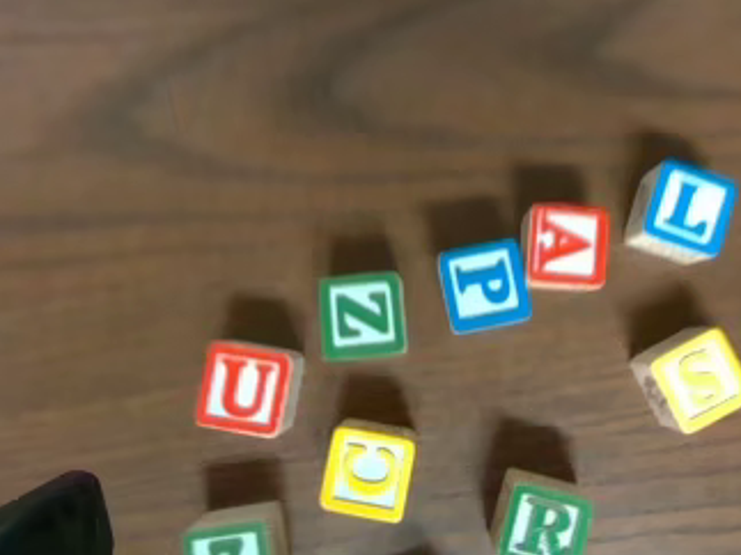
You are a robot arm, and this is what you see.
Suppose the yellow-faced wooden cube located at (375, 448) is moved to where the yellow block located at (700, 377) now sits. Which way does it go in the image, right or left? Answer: right
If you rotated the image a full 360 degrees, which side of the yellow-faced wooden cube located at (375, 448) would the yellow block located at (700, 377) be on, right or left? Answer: right
